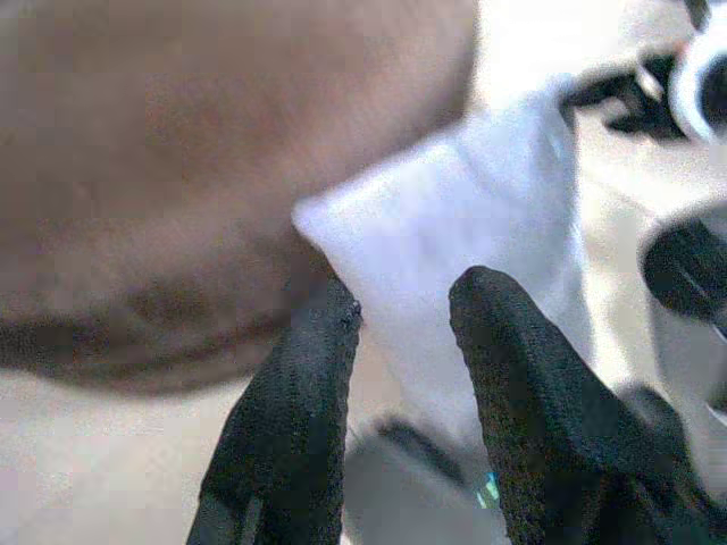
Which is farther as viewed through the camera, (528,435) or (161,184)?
(161,184)

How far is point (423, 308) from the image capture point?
418 millimetres

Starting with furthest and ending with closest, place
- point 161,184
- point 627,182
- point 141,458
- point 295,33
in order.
point 627,182, point 141,458, point 295,33, point 161,184

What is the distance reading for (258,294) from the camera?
0.459 m

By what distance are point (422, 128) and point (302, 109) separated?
0.116m

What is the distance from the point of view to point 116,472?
2.167 ft

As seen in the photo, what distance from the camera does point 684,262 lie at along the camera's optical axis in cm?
38.7

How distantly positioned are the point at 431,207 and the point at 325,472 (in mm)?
339

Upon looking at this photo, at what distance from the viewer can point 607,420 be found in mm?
59

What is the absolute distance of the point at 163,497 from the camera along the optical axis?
0.631 meters

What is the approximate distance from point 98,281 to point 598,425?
0.393 metres

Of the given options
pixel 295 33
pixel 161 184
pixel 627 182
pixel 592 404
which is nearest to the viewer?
pixel 592 404

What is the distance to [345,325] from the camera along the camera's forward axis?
0.279 ft

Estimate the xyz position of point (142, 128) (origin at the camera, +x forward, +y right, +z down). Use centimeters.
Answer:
(37.5, -18.0, -11.6)

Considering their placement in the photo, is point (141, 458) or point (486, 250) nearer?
point (486, 250)

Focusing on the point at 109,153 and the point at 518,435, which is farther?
the point at 109,153

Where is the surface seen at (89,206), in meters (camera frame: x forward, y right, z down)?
(0.359, -0.214, -0.051)

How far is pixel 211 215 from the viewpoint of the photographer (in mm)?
367

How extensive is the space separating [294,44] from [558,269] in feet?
1.037

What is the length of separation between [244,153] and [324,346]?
0.328 metres

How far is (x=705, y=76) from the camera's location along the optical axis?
29.4 centimetres

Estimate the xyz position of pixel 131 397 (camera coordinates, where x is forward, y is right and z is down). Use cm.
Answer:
(71.6, -36.2, 19.6)

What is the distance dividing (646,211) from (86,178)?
76.8cm
